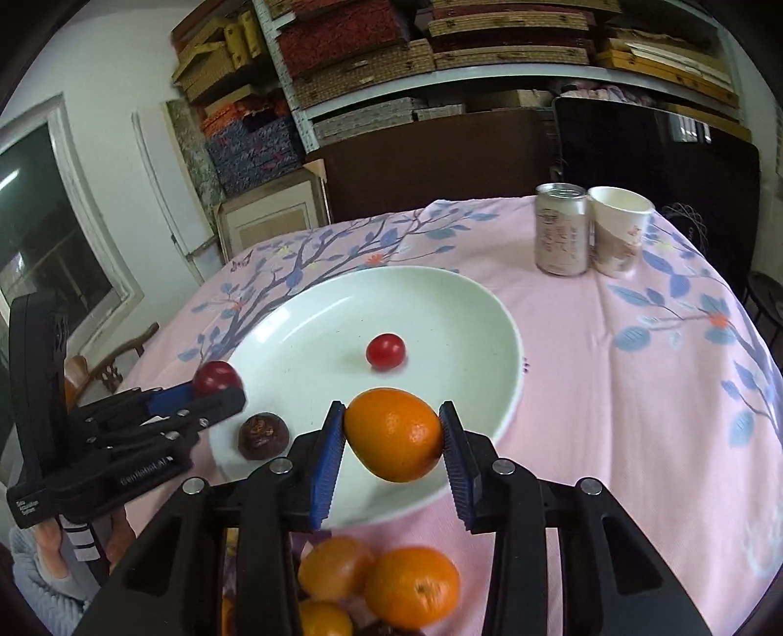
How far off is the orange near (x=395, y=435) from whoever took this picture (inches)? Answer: around 3.9 inches
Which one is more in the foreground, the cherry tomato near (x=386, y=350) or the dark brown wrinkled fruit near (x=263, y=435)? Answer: the dark brown wrinkled fruit
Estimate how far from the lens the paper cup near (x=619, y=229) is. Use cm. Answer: around 21.8 centimeters
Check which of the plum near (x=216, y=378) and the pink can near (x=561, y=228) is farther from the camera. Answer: the pink can
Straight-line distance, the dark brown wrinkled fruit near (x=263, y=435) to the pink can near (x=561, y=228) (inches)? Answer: around 12.4 inches
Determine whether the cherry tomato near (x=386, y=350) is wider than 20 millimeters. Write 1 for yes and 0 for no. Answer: 1
